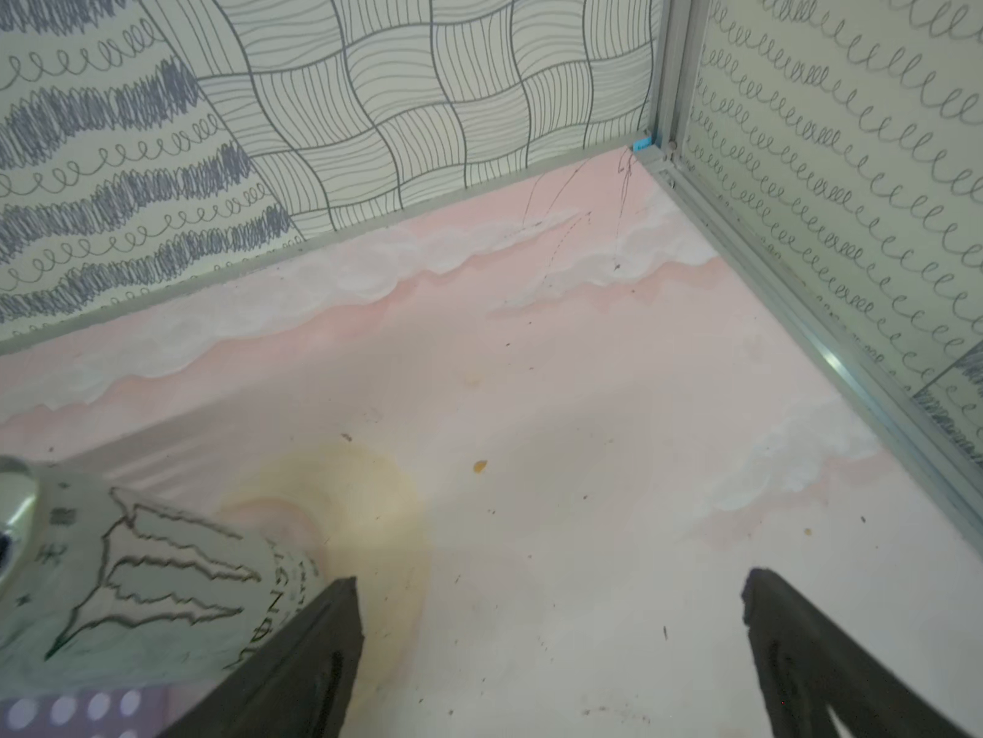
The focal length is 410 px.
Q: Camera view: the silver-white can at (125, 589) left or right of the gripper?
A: My answer: left.
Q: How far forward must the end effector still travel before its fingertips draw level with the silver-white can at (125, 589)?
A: Approx. 2.0 cm.
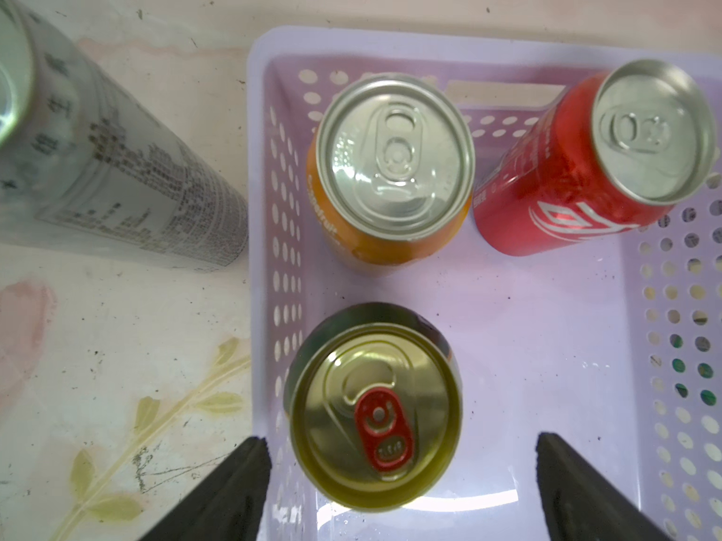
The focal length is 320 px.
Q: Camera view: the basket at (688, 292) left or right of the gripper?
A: My answer: right.
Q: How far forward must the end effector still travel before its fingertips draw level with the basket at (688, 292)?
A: Approx. 10.8 cm.
